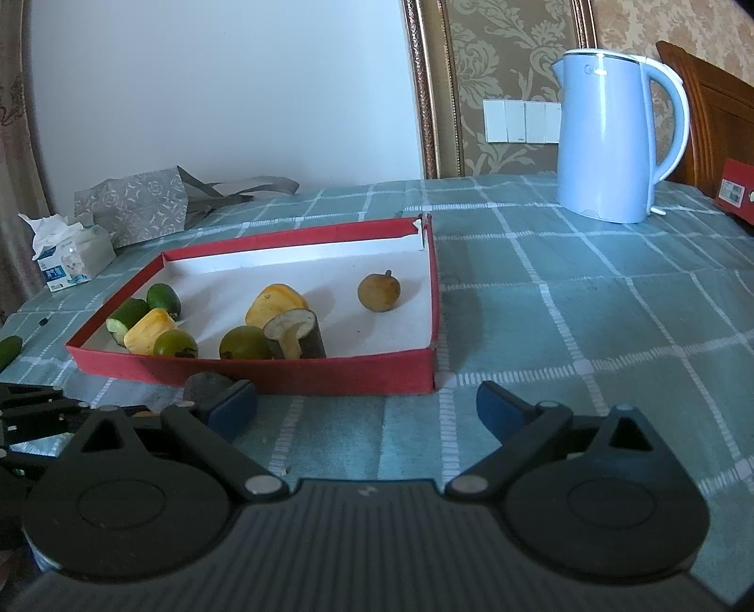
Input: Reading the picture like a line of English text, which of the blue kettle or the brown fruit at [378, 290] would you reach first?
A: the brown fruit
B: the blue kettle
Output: A
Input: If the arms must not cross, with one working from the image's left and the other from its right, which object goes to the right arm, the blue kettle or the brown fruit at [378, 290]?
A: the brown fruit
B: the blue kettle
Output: B
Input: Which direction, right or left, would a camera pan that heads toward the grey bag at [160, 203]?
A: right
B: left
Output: B
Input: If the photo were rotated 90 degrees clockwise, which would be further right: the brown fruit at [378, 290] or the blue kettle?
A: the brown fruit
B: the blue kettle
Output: B
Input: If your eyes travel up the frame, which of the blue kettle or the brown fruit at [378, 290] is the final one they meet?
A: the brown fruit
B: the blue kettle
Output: B
